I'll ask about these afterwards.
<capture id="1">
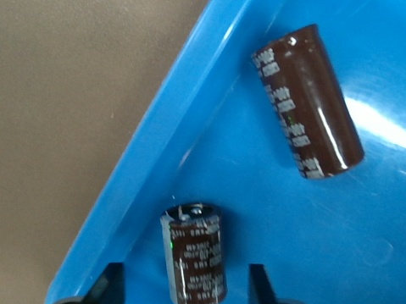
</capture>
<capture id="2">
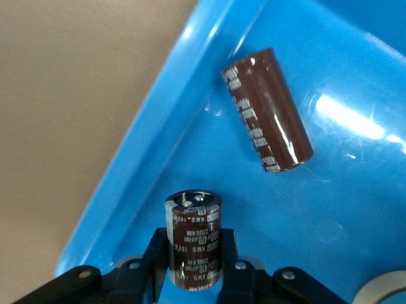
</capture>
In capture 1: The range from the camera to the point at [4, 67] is 17.1 cm.
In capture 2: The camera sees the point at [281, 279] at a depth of 10.6 cm.
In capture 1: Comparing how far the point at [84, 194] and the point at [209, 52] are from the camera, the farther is the point at [84, 194].
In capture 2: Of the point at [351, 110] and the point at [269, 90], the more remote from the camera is the point at [351, 110].
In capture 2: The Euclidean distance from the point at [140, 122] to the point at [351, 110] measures 12.0 cm.
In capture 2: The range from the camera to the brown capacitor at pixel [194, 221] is 13.5 cm.
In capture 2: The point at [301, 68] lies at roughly 15.6 cm from the camera.
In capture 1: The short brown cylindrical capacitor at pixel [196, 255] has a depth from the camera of 15.0 cm.
